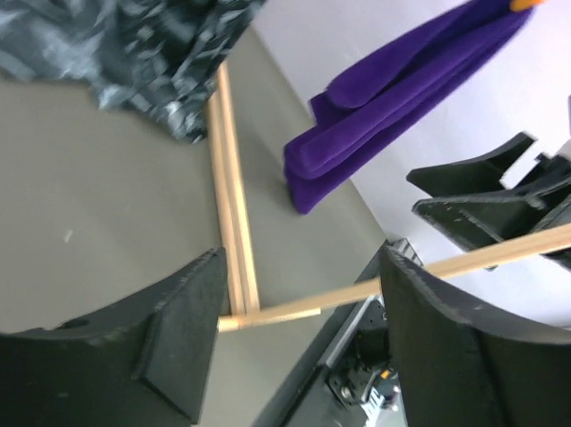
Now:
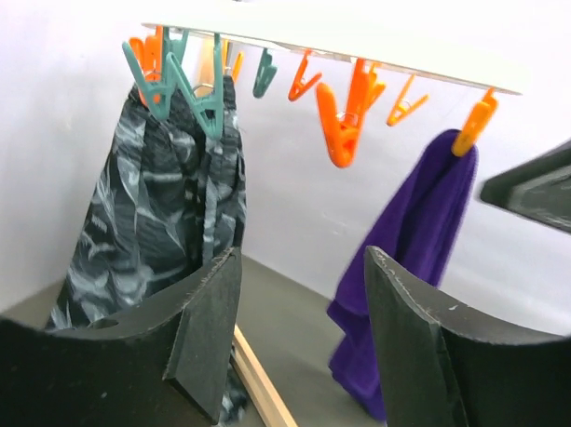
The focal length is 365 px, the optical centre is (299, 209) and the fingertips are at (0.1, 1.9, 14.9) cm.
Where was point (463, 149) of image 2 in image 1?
[521, 5]
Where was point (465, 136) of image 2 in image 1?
out of view
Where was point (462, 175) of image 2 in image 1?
[502, 30]
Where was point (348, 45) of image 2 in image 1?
out of view
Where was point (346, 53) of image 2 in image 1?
out of view
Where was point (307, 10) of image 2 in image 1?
out of view
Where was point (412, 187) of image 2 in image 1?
[453, 18]
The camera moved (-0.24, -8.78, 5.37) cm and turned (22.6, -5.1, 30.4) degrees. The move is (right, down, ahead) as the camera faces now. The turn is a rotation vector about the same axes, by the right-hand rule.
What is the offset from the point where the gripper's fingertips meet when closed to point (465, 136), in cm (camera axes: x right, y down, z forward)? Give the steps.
Match in image 1: out of view, so can't triangulate
Estimated depth ≈ 34.1 cm
Right of the camera ≈ 15.7 cm
Down from the camera ≈ -6.9 cm
From the fingertips = (right, down, depth) - fingertips = (15.7, -6.9, 34.1) - (0.1, 1.9, 14.9) = (15.6, -8.8, 19.2) cm
Would closing now pinch that exact spot? no
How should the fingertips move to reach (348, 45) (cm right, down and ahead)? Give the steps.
Match in image 1: out of view, so can't triangulate
Estimated depth ≈ 19.0 cm
Right of the camera = (x - centre x) * depth / focal length = (348 - 299) * 19.0 / 365 = 2.6 cm
Down from the camera = (y - centre y) * depth / focal length = (45 - 209) * 19.0 / 365 = -8.5 cm
From the fingertips = (right, down, depth) - fingertips = (2.6, -8.5, 19.0) - (0.1, 1.9, 14.9) = (2.5, -10.4, 4.1) cm
Would closing now pinch that exact spot? no
